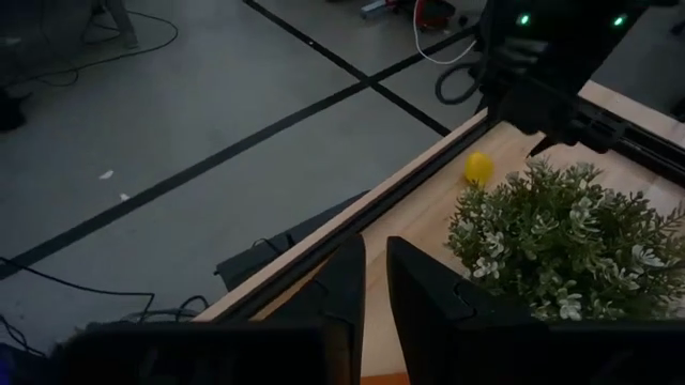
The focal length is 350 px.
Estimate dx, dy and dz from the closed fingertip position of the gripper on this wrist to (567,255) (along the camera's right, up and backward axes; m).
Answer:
(0.151, -0.024, -0.139)

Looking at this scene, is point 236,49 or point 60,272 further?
point 236,49

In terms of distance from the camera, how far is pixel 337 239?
1.473 feet

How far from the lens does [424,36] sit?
8.697 ft

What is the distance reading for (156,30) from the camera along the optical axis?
2426mm

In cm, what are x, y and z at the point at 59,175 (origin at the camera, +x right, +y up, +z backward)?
(-131.5, 8.9, -157.7)

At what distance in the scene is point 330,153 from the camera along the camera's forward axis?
1788mm

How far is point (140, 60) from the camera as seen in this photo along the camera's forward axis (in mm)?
2187

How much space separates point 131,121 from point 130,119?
0.072 feet

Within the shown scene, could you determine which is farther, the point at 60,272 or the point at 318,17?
the point at 318,17

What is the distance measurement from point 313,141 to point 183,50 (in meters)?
1.23

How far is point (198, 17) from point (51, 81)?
1.09 m

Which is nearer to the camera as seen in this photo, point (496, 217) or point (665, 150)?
point (496, 217)

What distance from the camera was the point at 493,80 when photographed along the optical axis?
1.351 ft

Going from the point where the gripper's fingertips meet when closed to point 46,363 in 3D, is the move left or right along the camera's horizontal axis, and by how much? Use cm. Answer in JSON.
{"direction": "left", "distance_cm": 70.4}

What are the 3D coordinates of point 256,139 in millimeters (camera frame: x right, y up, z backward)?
(-463, 291, -1809)

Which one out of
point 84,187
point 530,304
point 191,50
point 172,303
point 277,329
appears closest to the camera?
point 277,329

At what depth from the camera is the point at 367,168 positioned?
174.2 cm

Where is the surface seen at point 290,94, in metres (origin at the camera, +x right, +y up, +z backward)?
(-0.328, 0.605, -2.081)

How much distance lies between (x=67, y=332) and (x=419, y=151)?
64.90 inches

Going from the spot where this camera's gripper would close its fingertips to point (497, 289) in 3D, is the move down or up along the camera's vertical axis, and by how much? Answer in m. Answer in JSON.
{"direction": "down", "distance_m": 0.058}

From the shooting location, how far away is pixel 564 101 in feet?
1.15

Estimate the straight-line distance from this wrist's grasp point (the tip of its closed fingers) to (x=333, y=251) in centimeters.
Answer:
33.9

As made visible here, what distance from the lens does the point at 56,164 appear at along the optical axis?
1.62m

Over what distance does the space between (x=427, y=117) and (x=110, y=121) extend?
5.722 feet

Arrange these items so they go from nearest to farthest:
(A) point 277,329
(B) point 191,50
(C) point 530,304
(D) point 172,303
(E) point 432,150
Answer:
1. (A) point 277,329
2. (C) point 530,304
3. (E) point 432,150
4. (D) point 172,303
5. (B) point 191,50

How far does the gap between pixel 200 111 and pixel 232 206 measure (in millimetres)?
720
